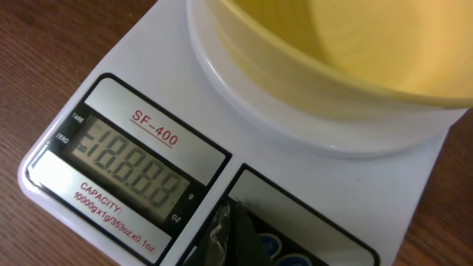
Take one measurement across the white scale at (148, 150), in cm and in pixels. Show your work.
Real size ≈ 15.4 cm
Opposite edges: (74, 94), (403, 235)
Size in the image = √((403 − 74)² + (235 − 94)²) = 358 px
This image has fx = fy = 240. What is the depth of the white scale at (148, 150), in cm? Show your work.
Depth = focal length × real size / size in the image = 240 × 15.4 / 358 = 10.3 cm
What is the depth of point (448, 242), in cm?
12.2
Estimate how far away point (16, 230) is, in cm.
10.7
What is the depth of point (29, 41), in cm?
13.0
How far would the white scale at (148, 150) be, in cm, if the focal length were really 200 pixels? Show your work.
Depth = focal length × real size / size in the image = 200 × 15.4 / 358 = 8.6 cm
